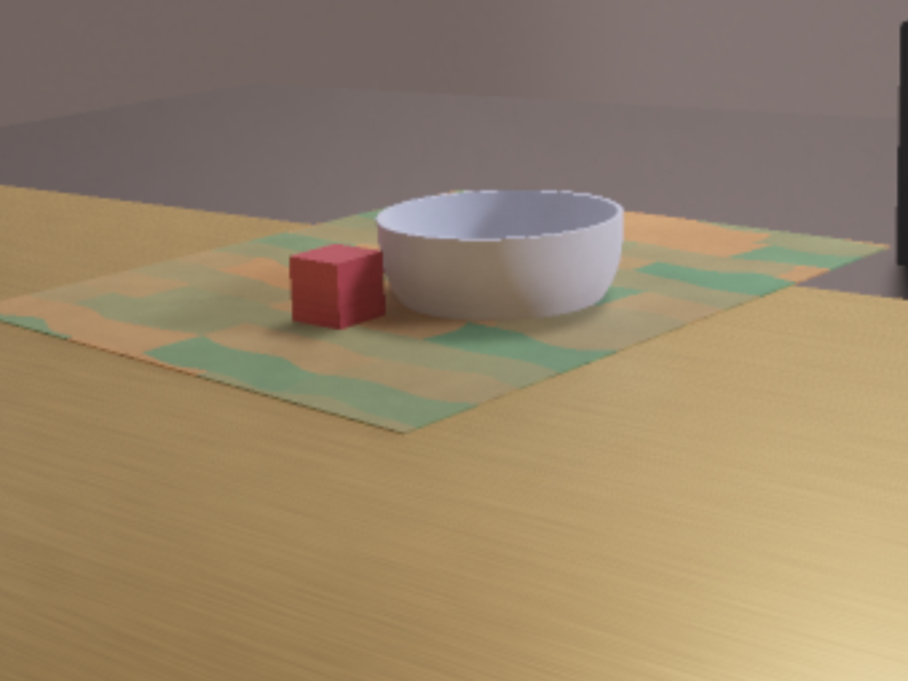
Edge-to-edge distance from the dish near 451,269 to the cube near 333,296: 0.2 inches
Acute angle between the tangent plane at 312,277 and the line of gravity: 0 deg
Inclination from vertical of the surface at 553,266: 6 deg
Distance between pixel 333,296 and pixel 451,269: 2.1 inches
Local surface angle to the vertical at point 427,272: 8 deg
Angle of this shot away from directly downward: 74 deg
